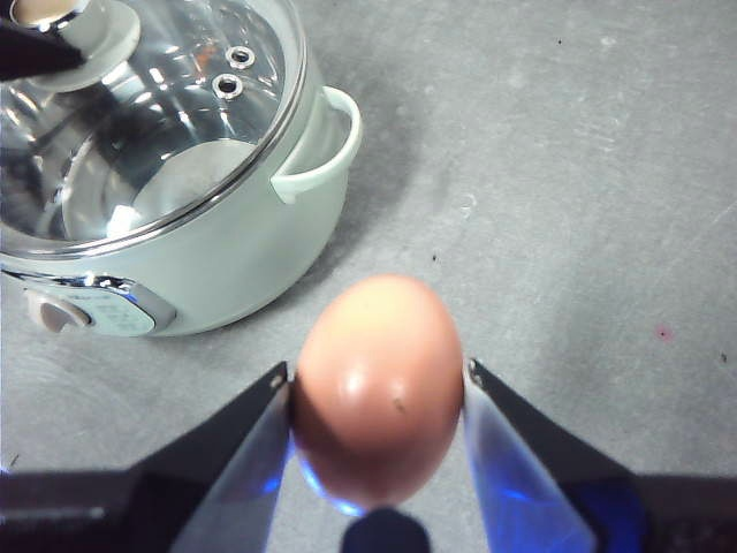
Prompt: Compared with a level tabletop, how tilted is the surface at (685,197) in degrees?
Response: 0

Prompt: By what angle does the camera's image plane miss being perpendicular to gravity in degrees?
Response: 27

